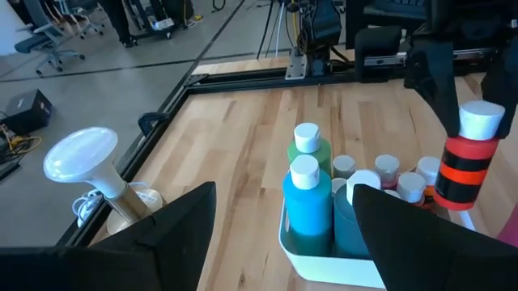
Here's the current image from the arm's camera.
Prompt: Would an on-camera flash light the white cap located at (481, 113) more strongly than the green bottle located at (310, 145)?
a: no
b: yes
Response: b

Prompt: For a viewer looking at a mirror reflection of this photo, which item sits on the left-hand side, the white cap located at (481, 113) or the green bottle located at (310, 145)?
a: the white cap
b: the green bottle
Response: a

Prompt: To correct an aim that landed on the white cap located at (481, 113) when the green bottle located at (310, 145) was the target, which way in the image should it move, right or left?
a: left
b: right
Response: a

